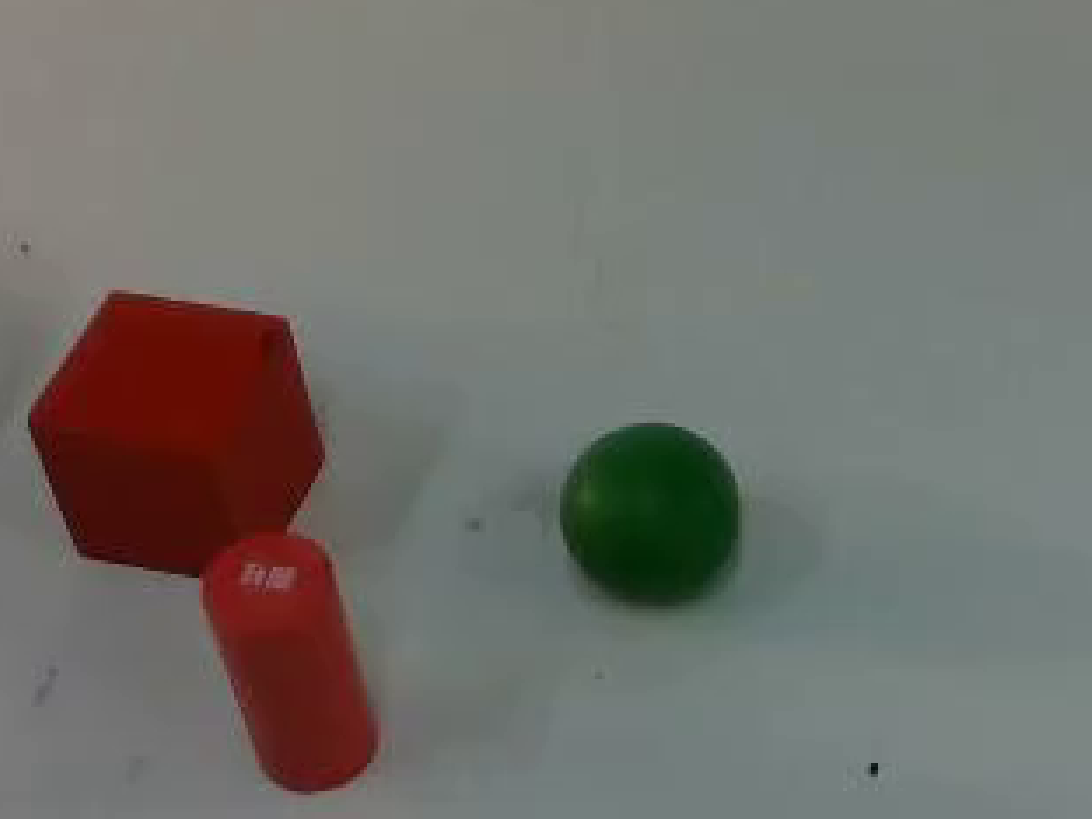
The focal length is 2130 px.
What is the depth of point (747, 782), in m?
0.494
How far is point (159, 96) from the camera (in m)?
0.680
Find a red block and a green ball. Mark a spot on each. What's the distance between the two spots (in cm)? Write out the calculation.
Red block: at (180, 442), depth: about 50.6 cm
Green ball: at (645, 509), depth: about 50.8 cm
Gap in the image plane: about 11.1 cm
Depth gap = 50.8 - 50.6 = 0.2 cm
Straight-line distance = sqrt(gap in the image plane^2 + depth gap^2) = sqrt(11.1^2 + 0.2^2) = 11.1 cm
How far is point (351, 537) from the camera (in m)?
0.550
